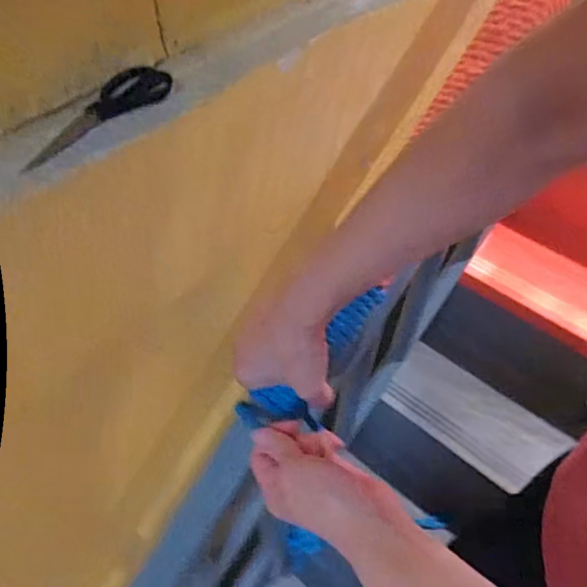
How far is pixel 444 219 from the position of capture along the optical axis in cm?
30.9

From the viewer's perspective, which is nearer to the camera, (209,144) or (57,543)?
(209,144)

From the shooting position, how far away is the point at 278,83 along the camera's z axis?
0.582m

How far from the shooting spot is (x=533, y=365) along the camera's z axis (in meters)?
1.086

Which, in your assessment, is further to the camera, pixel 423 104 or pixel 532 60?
pixel 423 104

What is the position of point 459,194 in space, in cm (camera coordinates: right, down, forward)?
(9.9, -5.9, 29.2)

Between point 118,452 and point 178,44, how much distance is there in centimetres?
67.5

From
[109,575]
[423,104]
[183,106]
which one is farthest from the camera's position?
[109,575]

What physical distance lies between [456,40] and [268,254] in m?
0.501

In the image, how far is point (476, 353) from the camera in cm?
109.7

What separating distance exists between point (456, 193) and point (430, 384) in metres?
0.812

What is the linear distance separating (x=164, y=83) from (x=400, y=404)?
29.58 inches

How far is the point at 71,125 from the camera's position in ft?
1.587

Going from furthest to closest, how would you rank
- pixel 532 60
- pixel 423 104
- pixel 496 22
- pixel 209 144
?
pixel 423 104, pixel 209 144, pixel 496 22, pixel 532 60

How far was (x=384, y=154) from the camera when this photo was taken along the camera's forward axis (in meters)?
0.862

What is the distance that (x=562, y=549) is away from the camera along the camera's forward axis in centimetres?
35.2

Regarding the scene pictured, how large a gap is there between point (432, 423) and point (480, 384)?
0.490ft

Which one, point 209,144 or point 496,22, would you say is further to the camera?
point 209,144

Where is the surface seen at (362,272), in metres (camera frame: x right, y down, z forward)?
(0.049, -0.015, 0.348)

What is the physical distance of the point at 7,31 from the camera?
18.65 inches

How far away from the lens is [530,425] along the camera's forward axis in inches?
38.95

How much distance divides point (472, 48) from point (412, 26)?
371 millimetres

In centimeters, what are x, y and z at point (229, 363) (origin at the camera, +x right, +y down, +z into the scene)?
(-10.9, 11.9, 83.1)
